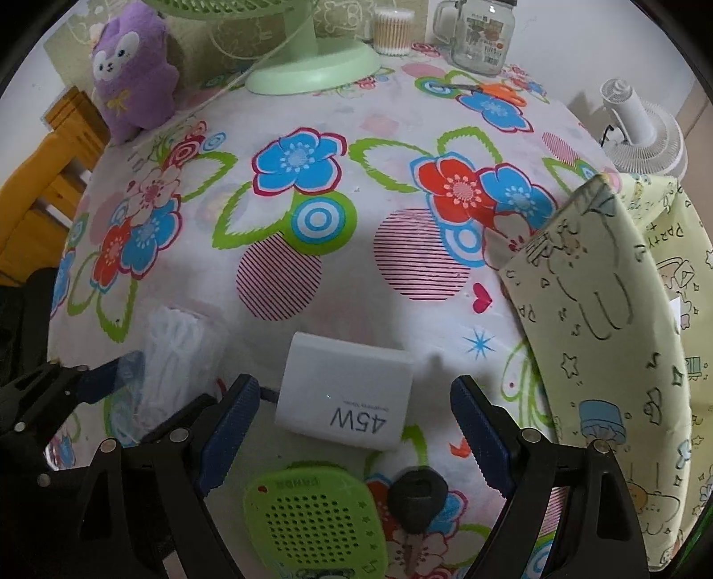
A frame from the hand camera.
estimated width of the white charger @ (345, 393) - 0.055 metres
